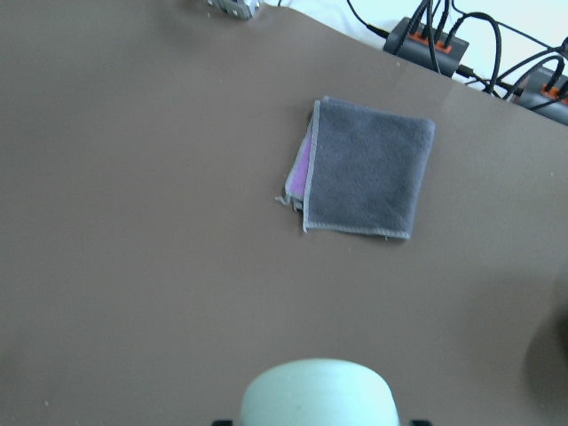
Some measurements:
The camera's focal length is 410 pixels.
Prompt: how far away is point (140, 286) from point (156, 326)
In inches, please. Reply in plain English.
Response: A straight line from point (156, 326) to point (140, 286) would be 2 in long.

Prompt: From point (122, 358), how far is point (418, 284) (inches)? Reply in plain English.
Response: Taking depth into account, point (122, 358) and point (418, 284) are 12 in apart.

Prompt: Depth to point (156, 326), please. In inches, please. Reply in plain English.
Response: Point (156, 326) lies at roughly 16 in from the camera.

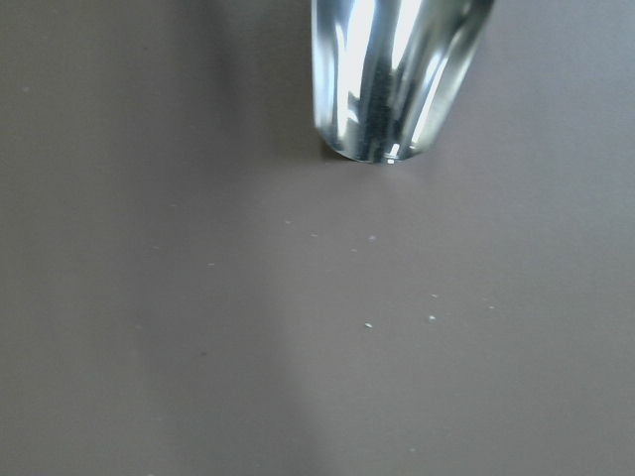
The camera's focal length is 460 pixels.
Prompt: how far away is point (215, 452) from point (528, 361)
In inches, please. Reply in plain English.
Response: A straight line from point (528, 361) to point (215, 452) would be 8 in long.

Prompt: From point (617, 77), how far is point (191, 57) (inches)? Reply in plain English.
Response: Taking depth into account, point (617, 77) and point (191, 57) are 10 in apart.

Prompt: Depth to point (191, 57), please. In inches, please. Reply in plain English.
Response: Point (191, 57) lies at roughly 11 in from the camera.

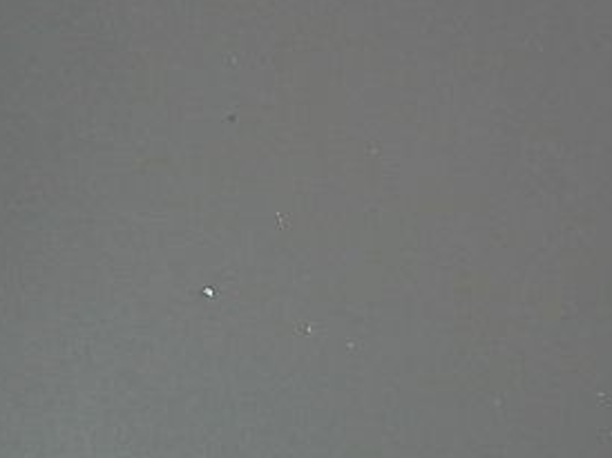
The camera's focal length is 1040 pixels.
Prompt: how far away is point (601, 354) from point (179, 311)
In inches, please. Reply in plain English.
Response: A straight line from point (179, 311) to point (601, 354) would be 6 in long.

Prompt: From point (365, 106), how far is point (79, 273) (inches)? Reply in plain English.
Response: Taking depth into account, point (365, 106) and point (79, 273) are 5 in apart.

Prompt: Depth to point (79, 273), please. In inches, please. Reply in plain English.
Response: Point (79, 273) lies at roughly 15 in from the camera.

